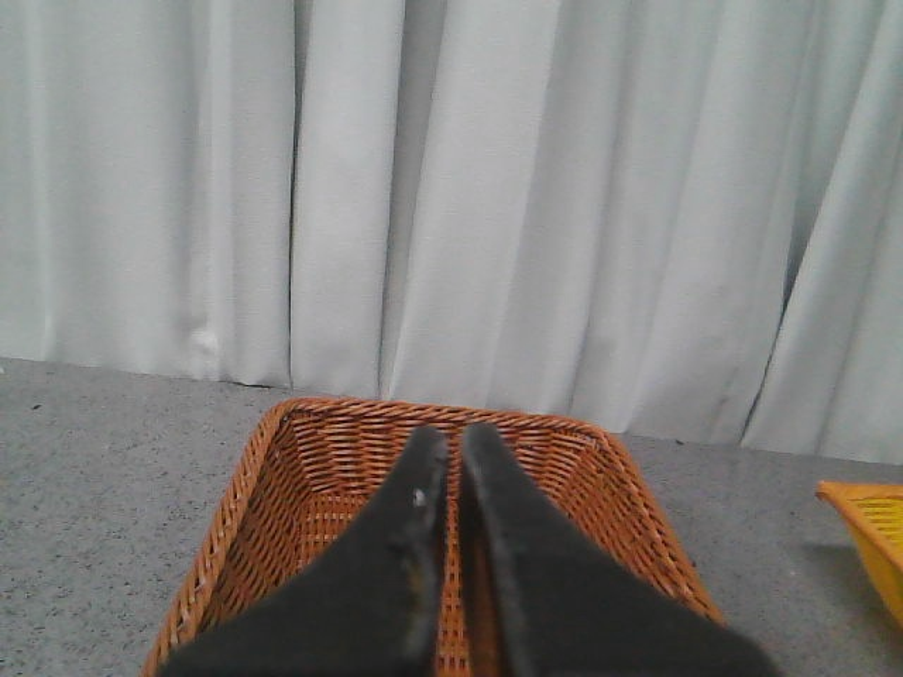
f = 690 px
[request] How far sideways must you move the gripper to be aligned with the brown wicker basket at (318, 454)?
[reply] 8.8 centimeters to the left, roughly.
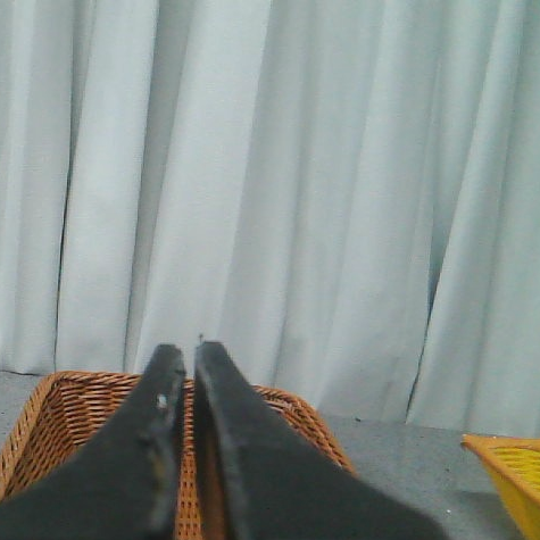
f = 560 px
[request] How far sideways must you move the gripper to be aligned with the brown wicker basket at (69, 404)?
[reply] 10.1 centimeters to the left, roughly.
